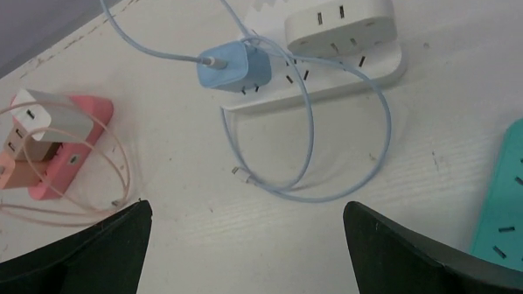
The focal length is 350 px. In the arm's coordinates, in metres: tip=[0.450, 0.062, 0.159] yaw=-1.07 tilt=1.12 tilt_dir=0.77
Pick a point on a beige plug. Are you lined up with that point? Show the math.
Beige plug: pixel (10, 168)
Spot straight below the gripper: (336, 219)
Error right in the image ≈ -0.327 m
Error up in the image ≈ 0.058 m
Image right, in the arm's axes = (cos(yaw), sin(yaw)) = (cos(-1.07), sin(-1.07)) = (0.480, -0.877)
Image up, in the arm's axes = (-sin(yaw), cos(yaw)) = (0.877, 0.480)
Move = error right · image right + error up · image up = -0.327 · (0.480, -0.877) + 0.058 · (0.877, 0.480) = (-0.106, 0.315) m
Target = tip + move = (0.450, 0.062) + (-0.106, 0.315) = (0.344, 0.377) m
Length of the move = √((-0.106)² + 0.315²) = 0.332 m
Lined up (within 0.02 m)? 0.332 ≥ 0.02, so no
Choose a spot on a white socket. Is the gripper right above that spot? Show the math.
White socket: pixel (347, 19)
Spot straight below the gripper: (336, 219)
Error right in the image ≈ 0.038 m
Error up in the image ≈ 0.107 m
Image right, in the arm's axes = (cos(yaw), sin(yaw)) = (cos(-1.07), sin(-1.07)) = (0.480, -0.877)
Image up, in the arm's axes = (-sin(yaw), cos(yaw)) = (0.877, 0.480)
Move = error right · image right + error up · image up = 0.038 · (0.480, -0.877) + 0.107 · (0.877, 0.480) = (0.112, 0.018) m
Target = tip + move = (0.450, 0.062) + (0.112, 0.018) = (0.562, 0.080) m
Length of the move = √(0.112² + 0.018²) = 0.113 m
Lined up (within 0.02 m)? 0.113 ≥ 0.02, so no
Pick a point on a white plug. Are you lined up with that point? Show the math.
White plug: pixel (43, 116)
Spot straight below the gripper: (336, 219)
Error right in the image ≈ -0.254 m
Error up in the image ≈ 0.100 m
Image right, in the arm's axes = (cos(yaw), sin(yaw)) = (cos(-1.07), sin(-1.07)) = (0.480, -0.877)
Image up, in the arm's axes = (-sin(yaw), cos(yaw)) = (0.877, 0.480)
Move = error right · image right + error up · image up = -0.254 · (0.480, -0.877) + 0.100 · (0.877, 0.480) = (-0.034, 0.271) m
Target = tip + move = (0.450, 0.062) + (-0.034, 0.271) = (0.416, 0.333) m
Length of the move = √((-0.034)² + 0.271²) = 0.273 m
Lined up (within 0.02 m)? 0.273 ≥ 0.02, so no
